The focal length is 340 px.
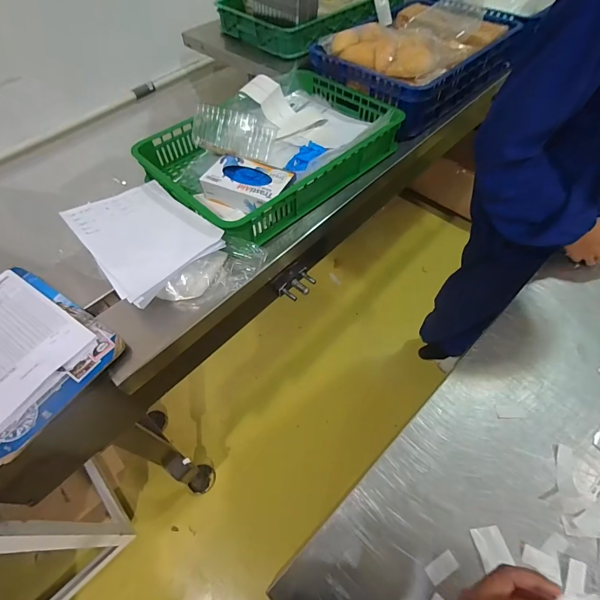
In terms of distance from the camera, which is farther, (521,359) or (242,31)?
(242,31)

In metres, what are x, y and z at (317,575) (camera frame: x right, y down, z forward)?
(0.024, 0.383, 0.468)

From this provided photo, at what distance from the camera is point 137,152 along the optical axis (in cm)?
80.3

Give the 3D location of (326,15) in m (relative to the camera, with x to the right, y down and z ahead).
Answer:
(0.078, -0.850, 1.009)

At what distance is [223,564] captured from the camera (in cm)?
114.4

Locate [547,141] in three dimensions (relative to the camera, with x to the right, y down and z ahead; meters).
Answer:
(0.429, -0.274, 0.585)

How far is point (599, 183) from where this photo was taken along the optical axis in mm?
617

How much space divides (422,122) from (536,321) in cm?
63.3

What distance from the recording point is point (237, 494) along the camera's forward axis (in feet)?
4.112

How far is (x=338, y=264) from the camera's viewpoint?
72.12 inches

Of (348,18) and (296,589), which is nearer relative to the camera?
(296,589)

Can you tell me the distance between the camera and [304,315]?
1670mm

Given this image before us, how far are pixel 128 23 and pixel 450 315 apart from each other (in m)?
1.693

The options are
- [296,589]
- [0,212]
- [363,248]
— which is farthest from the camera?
[363,248]

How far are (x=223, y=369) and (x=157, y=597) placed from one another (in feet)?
2.540

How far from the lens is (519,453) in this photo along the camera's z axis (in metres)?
0.538

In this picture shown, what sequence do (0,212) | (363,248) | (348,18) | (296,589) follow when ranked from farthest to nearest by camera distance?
(363,248) → (0,212) → (348,18) → (296,589)

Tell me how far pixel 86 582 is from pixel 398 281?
5.490ft

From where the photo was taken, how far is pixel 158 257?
668 millimetres

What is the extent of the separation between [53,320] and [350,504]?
59.4 centimetres

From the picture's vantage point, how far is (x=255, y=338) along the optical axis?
1.572m

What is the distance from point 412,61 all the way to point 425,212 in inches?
50.61

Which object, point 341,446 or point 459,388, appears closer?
point 459,388
